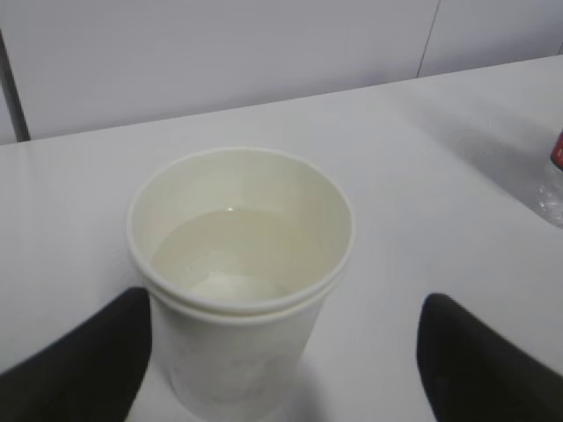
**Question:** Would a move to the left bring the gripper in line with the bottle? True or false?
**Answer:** false

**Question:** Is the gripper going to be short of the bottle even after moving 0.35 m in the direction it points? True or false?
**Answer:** false

